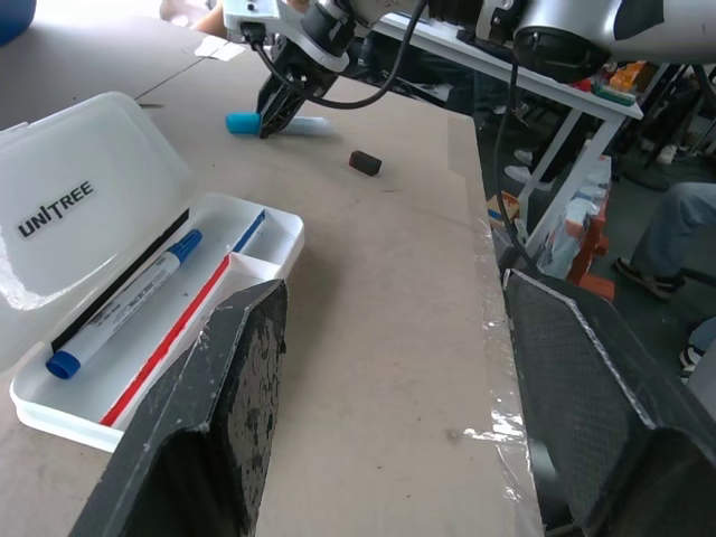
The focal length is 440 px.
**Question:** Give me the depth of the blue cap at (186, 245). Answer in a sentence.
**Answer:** The distance between the lens and the blue cap at (186, 245) is 283 millimetres.

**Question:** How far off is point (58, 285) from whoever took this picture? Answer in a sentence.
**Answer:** Point (58, 285) lies at roughly 214 millimetres from the camera.

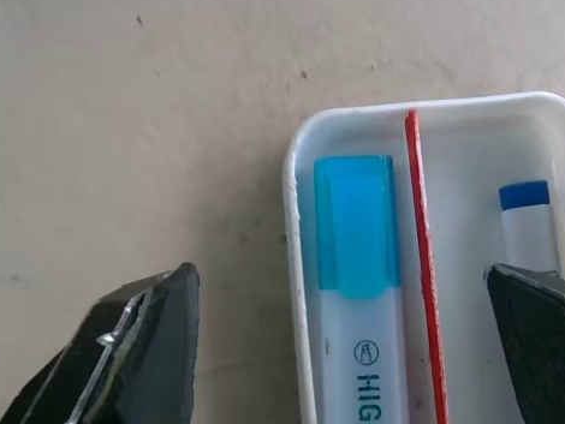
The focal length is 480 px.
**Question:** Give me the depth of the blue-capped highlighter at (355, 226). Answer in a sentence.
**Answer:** The distance between the lens and the blue-capped highlighter at (355, 226) is 130 millimetres.

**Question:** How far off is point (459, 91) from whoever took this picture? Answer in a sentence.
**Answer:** Point (459, 91) lies at roughly 146 millimetres from the camera.

